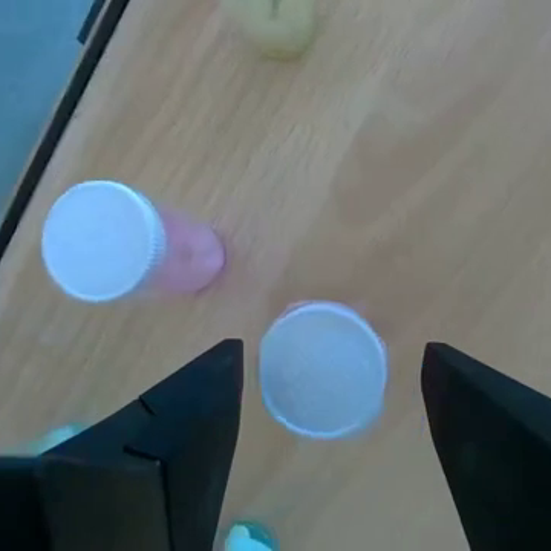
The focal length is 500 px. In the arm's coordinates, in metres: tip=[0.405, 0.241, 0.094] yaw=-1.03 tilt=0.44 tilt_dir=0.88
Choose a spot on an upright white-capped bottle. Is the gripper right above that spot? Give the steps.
Upright white-capped bottle: at (322, 368)
Spot straight below the gripper: (336, 366)
Gap right in the picture ≈ -0.002 m
Gap up in the picture ≈ 0.000 m
Picture right, in the arm's axes = (cos(yaw), sin(yaw)) = (cos(-1.03), sin(-1.03)) = (0.515, -0.857)
Picture up, in the arm's axes = (-sin(yaw), cos(yaw)) = (0.857, 0.515)
Move = gap right × picture right + gap up × picture up = -0.002 × (0.515, -0.857) + 0.000 × (0.857, 0.515) = (-0.001, 0.002) m
New position = tip + move = (0.405, 0.241) + (-0.001, 0.002) = (0.404, 0.243) m
Distance to move = √((-0.001)² + 0.002²) = 0.002 m
Lined up (within 0.02 m)? 0.002 < 0.02, so yes
